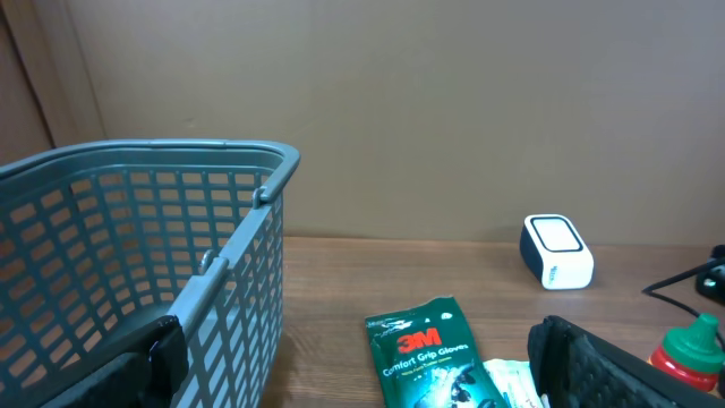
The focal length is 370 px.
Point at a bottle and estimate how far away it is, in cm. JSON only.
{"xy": [688, 356], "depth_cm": 31.8}
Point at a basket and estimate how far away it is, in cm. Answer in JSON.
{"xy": [127, 211], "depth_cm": 50.4}
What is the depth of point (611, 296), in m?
0.611
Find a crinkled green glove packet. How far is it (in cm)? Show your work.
Position in the image: (428, 366)
Edge pixels: (379, 378), (476, 351)
Span in pixels = sqrt((476 - 379)^2 + (378 - 351)^2) = 101 px
True span ≈ 12.6 cm
Distance = focal length * true span / span in pixels = 370 * 12.6 / 101 = 46.2 cm
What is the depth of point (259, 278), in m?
0.326
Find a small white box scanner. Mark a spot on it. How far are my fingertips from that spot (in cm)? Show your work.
Where the fingertips would meet: at (359, 334), depth ≈ 9.5 cm
Small white box scanner: at (555, 251), depth ≈ 62.4 cm
Ahead = object depth - fingertip depth = 62.4 - 9.5 = 52.9 cm
Right of the fingertips ≈ 32.8 cm
Down from the fingertips ≈ 4.5 cm
Distance = sqrt(ahead^2 + right^2 + down^2) = sqrt(52.9^2 + 32.8^2 + 4.5^2) = 62.4 cm
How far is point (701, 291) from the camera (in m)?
0.396
